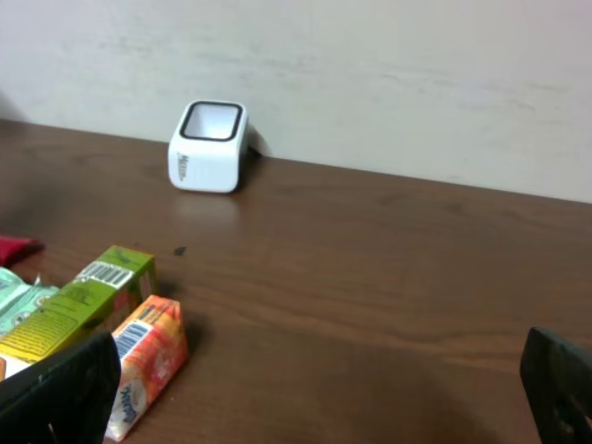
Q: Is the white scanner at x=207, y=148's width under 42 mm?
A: no
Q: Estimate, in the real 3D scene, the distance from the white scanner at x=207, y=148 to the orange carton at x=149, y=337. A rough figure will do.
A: about 293 mm
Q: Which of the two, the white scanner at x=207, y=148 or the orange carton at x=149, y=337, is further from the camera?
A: the white scanner
